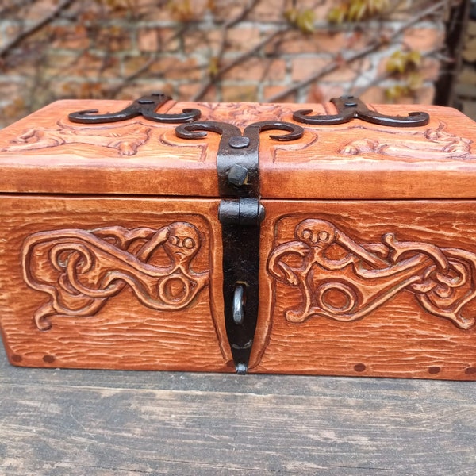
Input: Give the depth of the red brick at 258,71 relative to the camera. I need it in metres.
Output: 2.389
